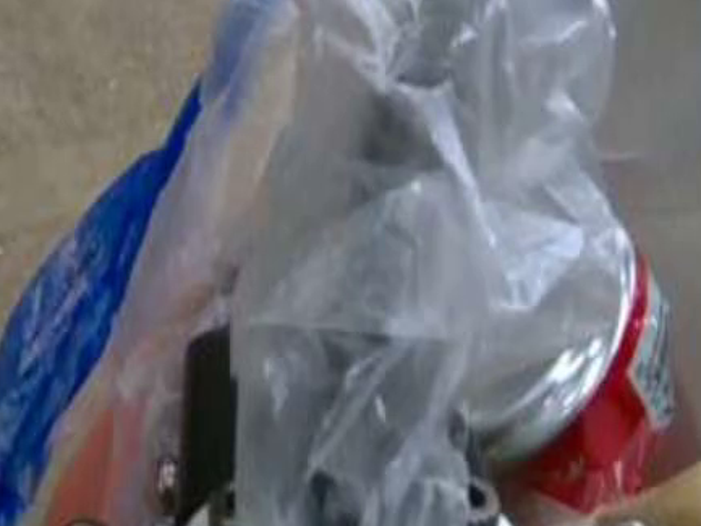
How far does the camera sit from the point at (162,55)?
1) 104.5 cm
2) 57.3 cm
2) 57.3 cm

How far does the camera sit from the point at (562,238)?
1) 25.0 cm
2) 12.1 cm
2) 12.1 cm

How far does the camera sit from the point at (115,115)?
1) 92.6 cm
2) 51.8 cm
2) 51.8 cm

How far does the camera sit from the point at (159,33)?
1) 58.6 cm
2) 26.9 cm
1) 58.6 cm

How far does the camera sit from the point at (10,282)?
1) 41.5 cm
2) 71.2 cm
1) 41.5 cm

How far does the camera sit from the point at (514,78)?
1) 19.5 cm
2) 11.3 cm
2) 11.3 cm

